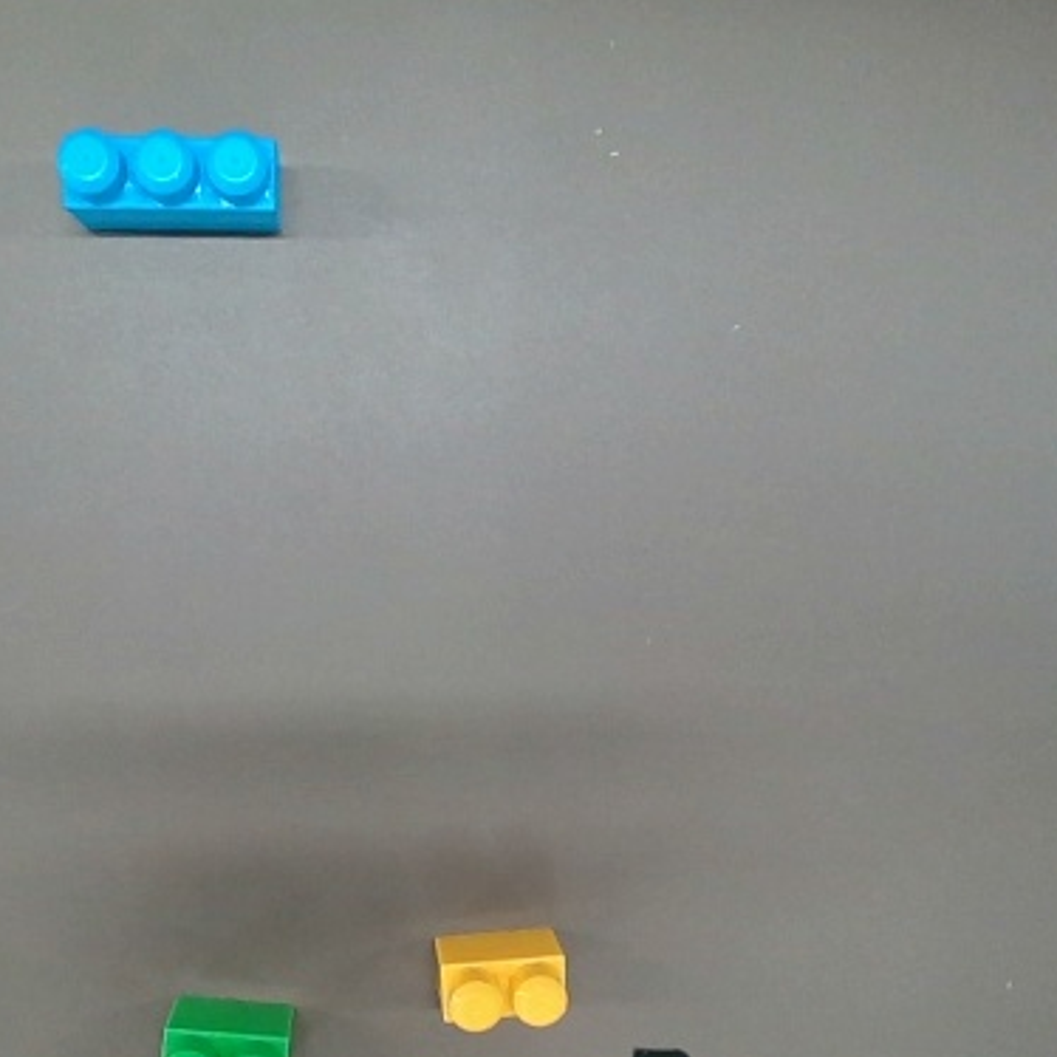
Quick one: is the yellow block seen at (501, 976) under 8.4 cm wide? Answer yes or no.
yes
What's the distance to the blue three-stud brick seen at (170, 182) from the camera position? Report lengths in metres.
Approximately 0.473 m.
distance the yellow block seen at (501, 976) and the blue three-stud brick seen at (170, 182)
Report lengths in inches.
15.8 in or so.
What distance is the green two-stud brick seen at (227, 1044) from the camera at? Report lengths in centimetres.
Maybe 54.1 cm.
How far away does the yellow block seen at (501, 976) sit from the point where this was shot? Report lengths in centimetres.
Maybe 54.2 cm.
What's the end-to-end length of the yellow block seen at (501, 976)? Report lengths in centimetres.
Estimated 6.4 cm.
